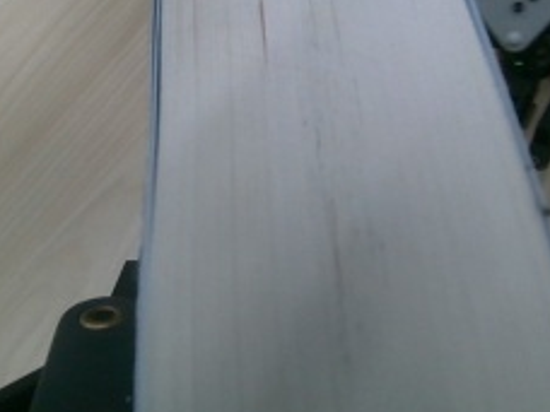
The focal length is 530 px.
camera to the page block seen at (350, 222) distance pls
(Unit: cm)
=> Looks like 7.1 centimeters.
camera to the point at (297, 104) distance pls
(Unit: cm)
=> Looks like 7.7 centimeters.
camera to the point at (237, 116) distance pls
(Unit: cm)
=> Looks like 7.6 centimeters.
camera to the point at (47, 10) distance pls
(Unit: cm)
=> Looks like 37.1 centimeters.
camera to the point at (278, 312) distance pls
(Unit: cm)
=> Looks like 6.7 centimeters.
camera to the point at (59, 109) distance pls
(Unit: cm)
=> Looks like 34.7 centimeters.
